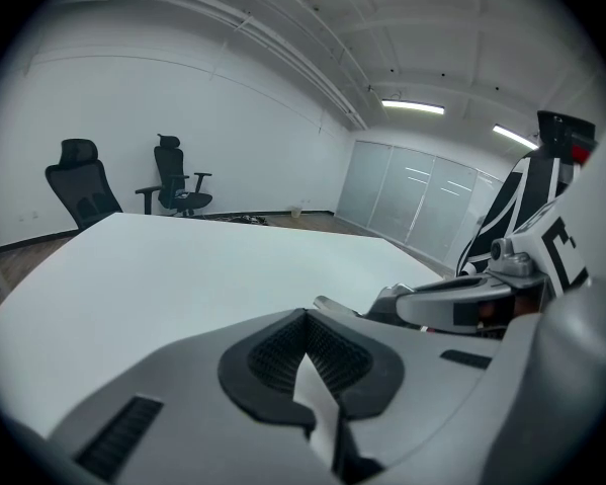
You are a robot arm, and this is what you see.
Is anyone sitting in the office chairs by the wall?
No, nobody is sitting in them.
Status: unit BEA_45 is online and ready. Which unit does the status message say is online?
BEA_45
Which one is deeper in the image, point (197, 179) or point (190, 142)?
point (197, 179)
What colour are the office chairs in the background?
The office chairs are black.
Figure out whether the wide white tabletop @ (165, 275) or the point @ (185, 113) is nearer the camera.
wide white tabletop
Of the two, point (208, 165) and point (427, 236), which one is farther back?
point (427, 236)
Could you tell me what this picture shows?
It shows a wide-angle view from a robot's gripper over a white table in a mostly bare room, with two office chairs by the wall and frosted glass panels at the back.
